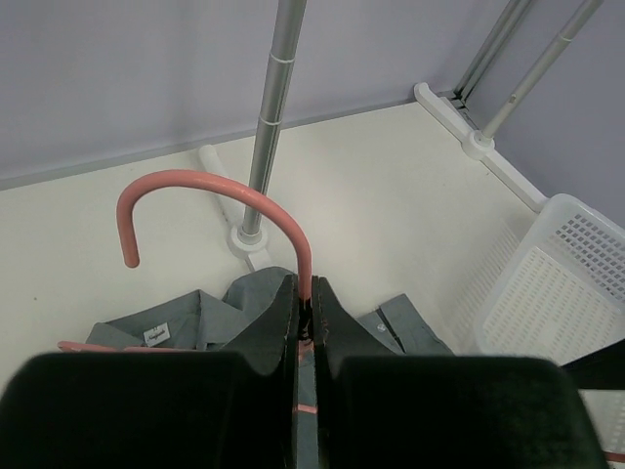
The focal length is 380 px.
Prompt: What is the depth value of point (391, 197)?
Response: 68.1 cm

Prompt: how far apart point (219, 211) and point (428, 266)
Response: 34.9 cm

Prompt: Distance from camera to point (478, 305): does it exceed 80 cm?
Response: no

